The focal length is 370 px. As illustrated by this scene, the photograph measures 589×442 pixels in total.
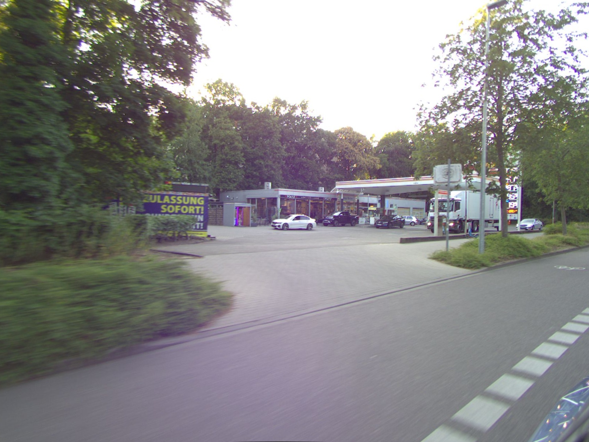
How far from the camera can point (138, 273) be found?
502 centimetres

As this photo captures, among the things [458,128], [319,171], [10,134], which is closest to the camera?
[10,134]

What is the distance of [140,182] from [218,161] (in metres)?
39.0

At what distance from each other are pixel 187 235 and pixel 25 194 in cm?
1074

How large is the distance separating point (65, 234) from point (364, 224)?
36825 millimetres

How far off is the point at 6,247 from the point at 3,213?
89cm

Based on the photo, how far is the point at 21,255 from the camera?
27.5ft

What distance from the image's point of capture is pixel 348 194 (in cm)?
5123

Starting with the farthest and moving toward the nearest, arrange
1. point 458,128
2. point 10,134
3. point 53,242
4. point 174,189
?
point 174,189 → point 458,128 → point 10,134 → point 53,242

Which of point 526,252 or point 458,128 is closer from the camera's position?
point 458,128

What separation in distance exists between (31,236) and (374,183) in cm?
3669

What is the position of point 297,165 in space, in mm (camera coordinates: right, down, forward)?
(553, -9978, 68685)

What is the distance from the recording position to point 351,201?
193ft

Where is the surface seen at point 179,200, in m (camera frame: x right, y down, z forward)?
(-6.99, -1.17, 21.92)

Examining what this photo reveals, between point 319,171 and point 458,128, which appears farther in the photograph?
point 319,171

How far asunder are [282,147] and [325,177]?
70.6 feet

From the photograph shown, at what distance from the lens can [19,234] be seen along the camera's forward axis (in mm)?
8257

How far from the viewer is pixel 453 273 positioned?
9.94 m

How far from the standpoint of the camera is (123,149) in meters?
16.3

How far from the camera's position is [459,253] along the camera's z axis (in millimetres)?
12334

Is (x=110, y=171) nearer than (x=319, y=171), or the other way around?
(x=110, y=171)

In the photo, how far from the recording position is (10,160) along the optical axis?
9.53 m

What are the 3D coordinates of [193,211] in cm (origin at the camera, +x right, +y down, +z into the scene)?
(-622, -54, 2224)
